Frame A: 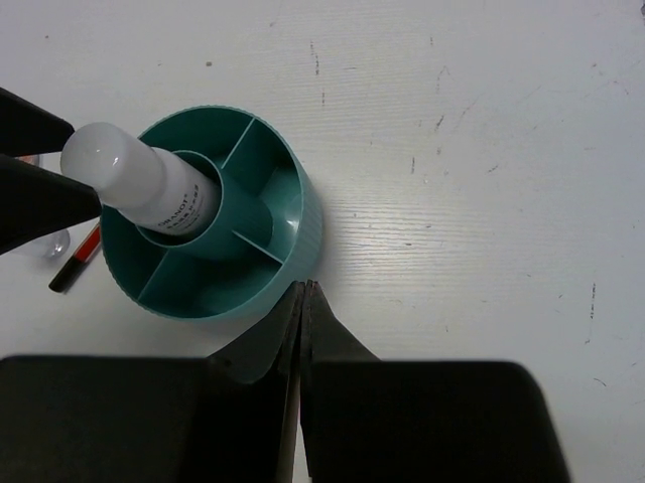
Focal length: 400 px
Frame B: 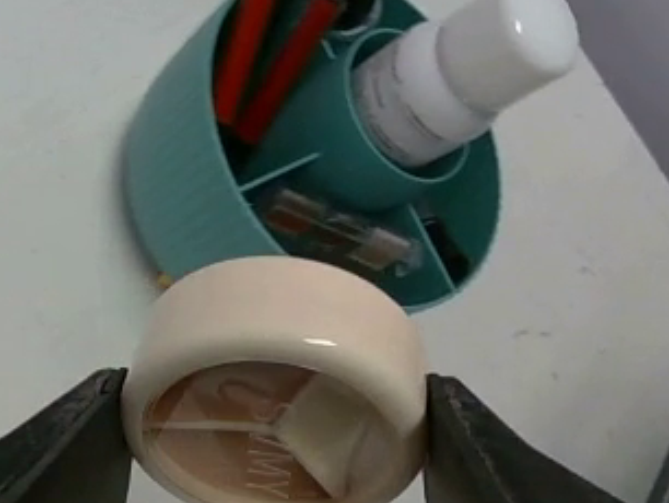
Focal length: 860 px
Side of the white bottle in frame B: right.
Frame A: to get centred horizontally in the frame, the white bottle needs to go right.
